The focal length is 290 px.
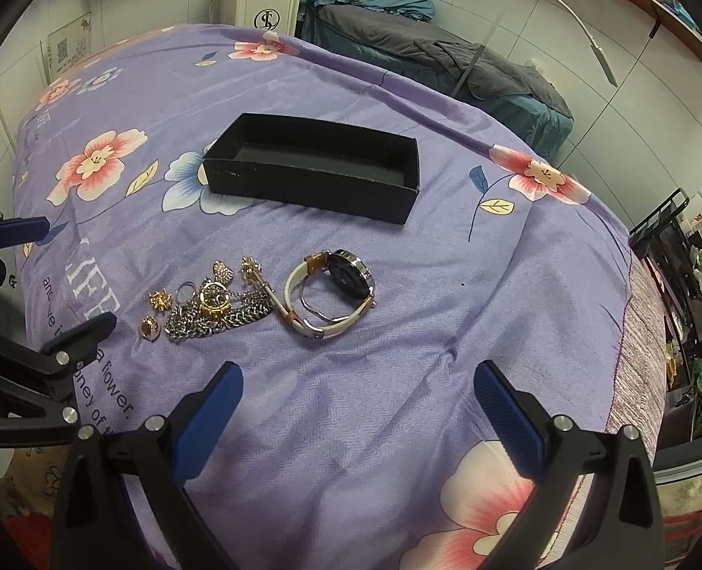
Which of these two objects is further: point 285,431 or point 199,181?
point 199,181

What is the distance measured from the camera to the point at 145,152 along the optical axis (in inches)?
10.32

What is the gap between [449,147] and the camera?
34.5 centimetres

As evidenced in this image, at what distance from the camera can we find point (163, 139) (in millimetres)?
278

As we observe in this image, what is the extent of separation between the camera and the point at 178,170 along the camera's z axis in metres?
0.258

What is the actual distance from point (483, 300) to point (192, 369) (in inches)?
8.90

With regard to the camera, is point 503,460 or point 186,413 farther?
point 503,460

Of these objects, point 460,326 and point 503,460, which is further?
point 460,326

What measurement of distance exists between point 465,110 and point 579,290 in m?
0.359

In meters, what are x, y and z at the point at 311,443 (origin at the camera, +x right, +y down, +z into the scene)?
(-0.023, 0.090, 0.143)

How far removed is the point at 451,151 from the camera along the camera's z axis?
1.117 ft

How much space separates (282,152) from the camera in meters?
0.289

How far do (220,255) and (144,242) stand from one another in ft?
0.269

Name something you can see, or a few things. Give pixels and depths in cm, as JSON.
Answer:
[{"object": "empty black box", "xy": [310, 171], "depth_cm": 21.8}, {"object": "cream strap", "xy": [331, 291], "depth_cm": 21.0}]

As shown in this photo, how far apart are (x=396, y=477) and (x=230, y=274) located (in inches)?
7.14

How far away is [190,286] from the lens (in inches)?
7.70

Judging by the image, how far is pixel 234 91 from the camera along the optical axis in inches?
13.97

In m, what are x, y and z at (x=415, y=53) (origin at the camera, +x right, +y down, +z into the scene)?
(0.211, -0.767, 0.695)
